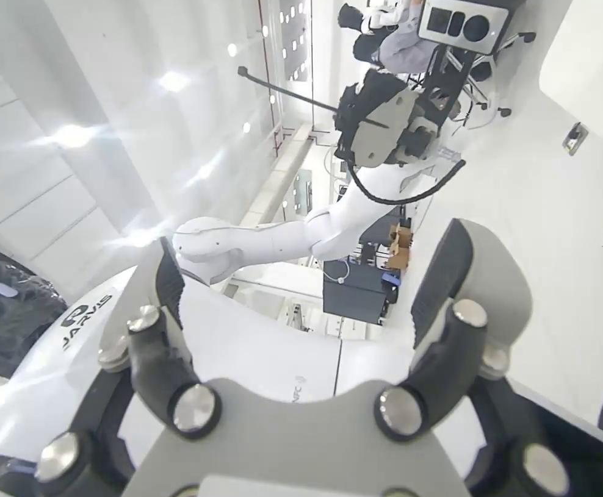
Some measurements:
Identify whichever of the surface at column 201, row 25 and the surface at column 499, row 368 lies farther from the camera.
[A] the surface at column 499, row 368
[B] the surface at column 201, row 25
B
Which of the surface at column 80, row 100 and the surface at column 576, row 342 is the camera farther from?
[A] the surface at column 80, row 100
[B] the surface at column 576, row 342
A
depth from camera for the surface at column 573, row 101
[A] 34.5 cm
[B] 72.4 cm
A
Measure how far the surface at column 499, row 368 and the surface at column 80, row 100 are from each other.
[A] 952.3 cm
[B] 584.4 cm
B
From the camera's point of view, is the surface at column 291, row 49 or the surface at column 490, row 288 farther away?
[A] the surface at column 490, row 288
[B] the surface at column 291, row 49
B
